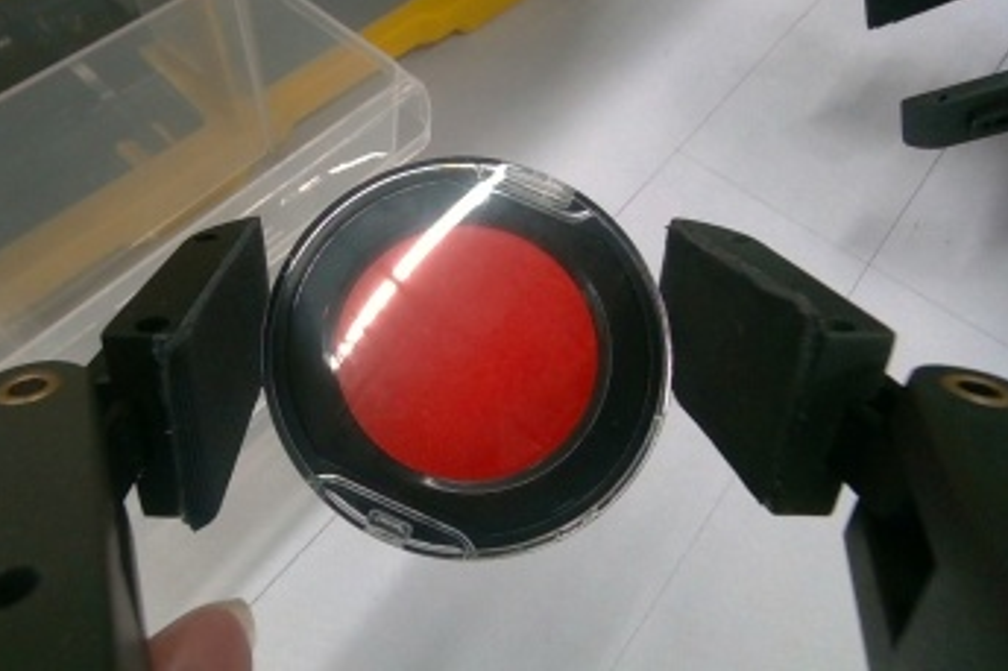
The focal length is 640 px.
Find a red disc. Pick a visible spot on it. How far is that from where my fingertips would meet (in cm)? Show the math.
Where the fingertips would meet: pixel (450, 292), depth: about 10.8 cm
Red disc: pixel (461, 358), depth: about 8.9 cm
Forward = object depth - fingertip depth = 8.9 - 10.8 = -1.9 cm
Right of the fingertips: about 0.1 cm
Down from the fingertips: about 1.0 cm
Straight-line distance = sqrt(forward^2 + right^2 + down^2) = sqrt((-1.9)^2 + 0.1^2 + 1.0^2) = 2.1 cm
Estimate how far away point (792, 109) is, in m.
0.310
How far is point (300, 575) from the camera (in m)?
0.198
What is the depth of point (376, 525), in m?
0.083
